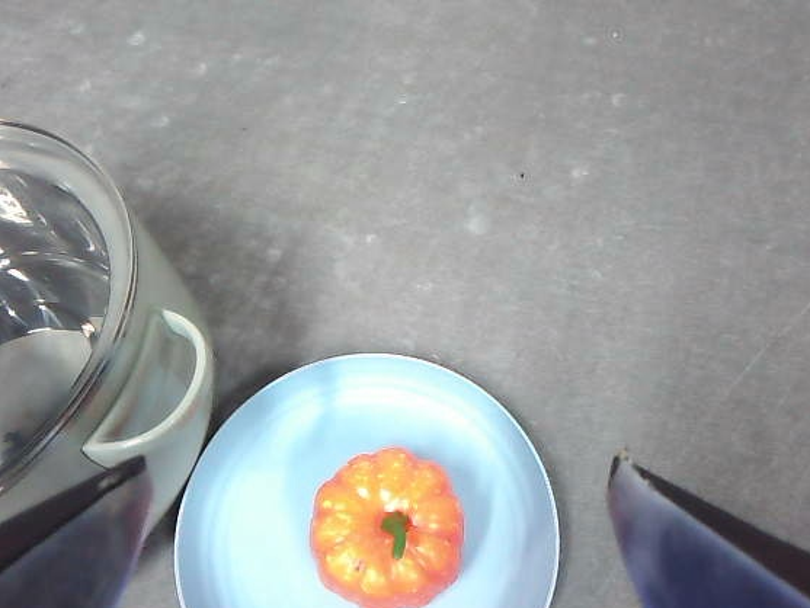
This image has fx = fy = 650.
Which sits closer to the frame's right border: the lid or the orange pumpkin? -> the orange pumpkin
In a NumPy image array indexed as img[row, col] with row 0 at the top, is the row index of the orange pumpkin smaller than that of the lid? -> no
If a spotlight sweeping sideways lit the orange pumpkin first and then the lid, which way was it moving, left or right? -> left
